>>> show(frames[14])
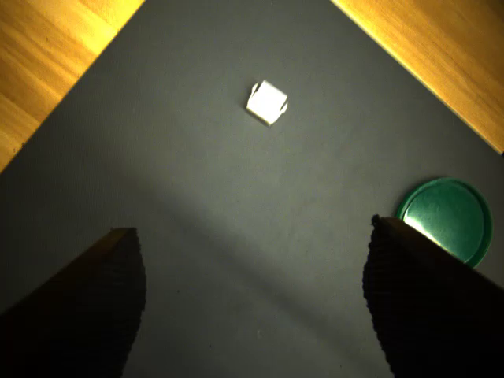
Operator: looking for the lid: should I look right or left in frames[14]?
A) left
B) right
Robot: B
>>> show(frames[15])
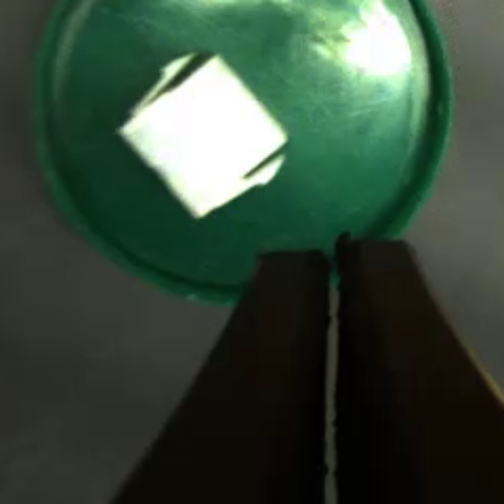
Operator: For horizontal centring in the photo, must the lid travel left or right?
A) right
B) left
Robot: B
